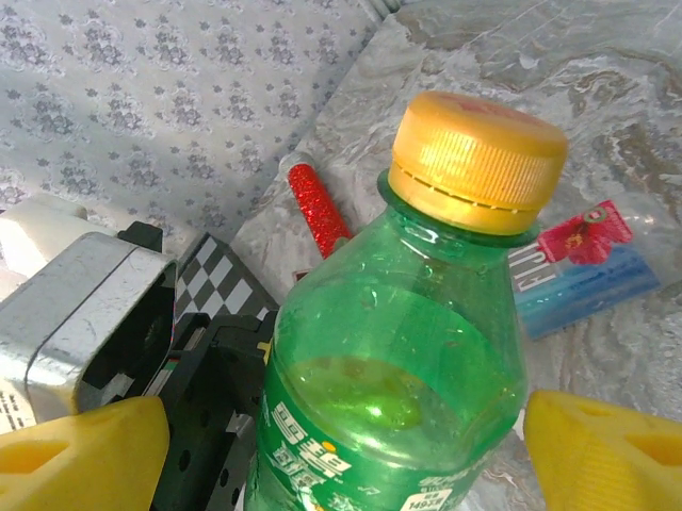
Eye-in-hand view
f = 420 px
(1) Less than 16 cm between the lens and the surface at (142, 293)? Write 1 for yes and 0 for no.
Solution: 1
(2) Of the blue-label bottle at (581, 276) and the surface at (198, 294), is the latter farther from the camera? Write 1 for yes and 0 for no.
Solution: 1
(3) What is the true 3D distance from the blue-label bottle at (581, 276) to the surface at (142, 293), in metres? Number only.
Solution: 0.246
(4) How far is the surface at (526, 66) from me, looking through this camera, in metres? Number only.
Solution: 0.432
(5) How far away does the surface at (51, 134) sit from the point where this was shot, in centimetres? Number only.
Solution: 55.0
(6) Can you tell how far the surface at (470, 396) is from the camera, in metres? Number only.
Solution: 0.087
